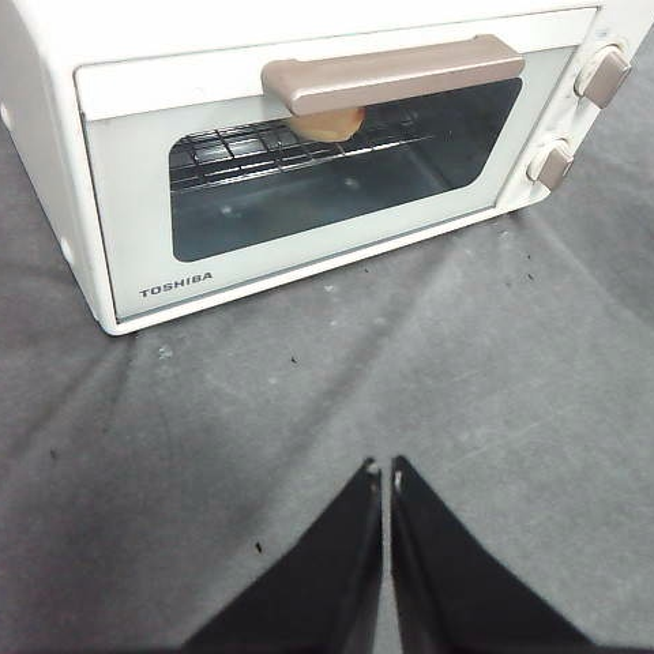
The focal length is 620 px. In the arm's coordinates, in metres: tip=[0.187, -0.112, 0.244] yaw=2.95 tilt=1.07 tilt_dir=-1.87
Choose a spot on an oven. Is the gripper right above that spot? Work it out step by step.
Oven: at (309, 162)
Where the gripper would land: below the image
Gap right in the image ≈ -0.027 m
Gap up in the image ≈ 0.342 m
Image right, in the arm's axes = (cos(yaw), sin(yaw)) = (cos(2.95), sin(2.95)) = (-0.982, 0.190)
Image up, in the arm's axes = (-sin(yaw), cos(yaw)) = (-0.190, -0.982)
Move = gap right * image right + gap up * image up = -0.027 * (-0.982, 0.190) + 0.342 * (-0.190, -0.982) = (-0.038, -0.341) m
Goal = tip + move = (0.187, -0.112) + (-0.038, -0.341) = (0.149, -0.453) m
Distance to move = sqrt((-0.038)^2 + (-0.341)^2) = 0.343 m
Lined up (within 0.02 m)? 0.343 >= 0.02, so no
